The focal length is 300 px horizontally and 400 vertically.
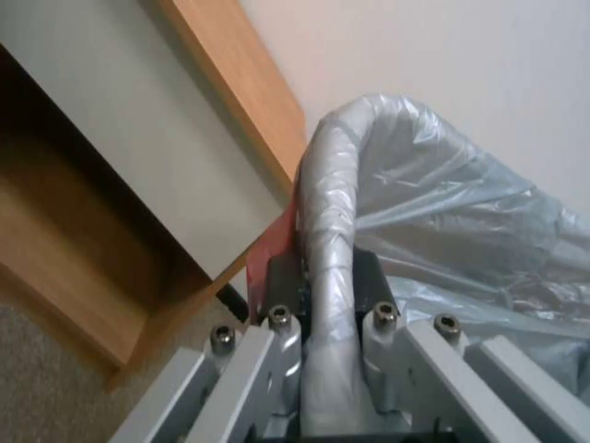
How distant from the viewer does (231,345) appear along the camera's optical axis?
0.095m

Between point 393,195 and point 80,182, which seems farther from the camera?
point 80,182

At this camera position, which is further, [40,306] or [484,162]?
[40,306]

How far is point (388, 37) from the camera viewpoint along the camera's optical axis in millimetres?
527

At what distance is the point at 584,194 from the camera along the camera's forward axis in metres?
0.581

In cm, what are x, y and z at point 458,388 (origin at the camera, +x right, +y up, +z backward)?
(3.8, -2.8, -6.8)

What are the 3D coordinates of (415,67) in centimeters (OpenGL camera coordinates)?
(21.9, 21.2, -53.9)

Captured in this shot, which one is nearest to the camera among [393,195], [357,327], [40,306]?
[357,327]

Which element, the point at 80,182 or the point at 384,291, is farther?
the point at 80,182

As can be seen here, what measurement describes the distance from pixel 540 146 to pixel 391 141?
1.853 ft

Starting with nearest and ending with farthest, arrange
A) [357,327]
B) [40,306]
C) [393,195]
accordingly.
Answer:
[357,327] < [393,195] < [40,306]

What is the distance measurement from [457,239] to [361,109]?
8.8 cm

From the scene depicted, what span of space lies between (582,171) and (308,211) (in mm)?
693

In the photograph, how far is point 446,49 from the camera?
1.702 feet

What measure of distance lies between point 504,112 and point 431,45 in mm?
167

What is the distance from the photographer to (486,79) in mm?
523

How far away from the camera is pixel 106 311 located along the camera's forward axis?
1.673 ft

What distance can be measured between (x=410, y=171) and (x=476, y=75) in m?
0.474

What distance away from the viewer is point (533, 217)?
7.04 inches

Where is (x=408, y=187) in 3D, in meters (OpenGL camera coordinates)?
(0.065, 0.015, -0.169)

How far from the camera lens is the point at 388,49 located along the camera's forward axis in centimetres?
53.3

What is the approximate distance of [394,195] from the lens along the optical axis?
17.0cm

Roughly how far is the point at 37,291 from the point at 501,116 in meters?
0.802
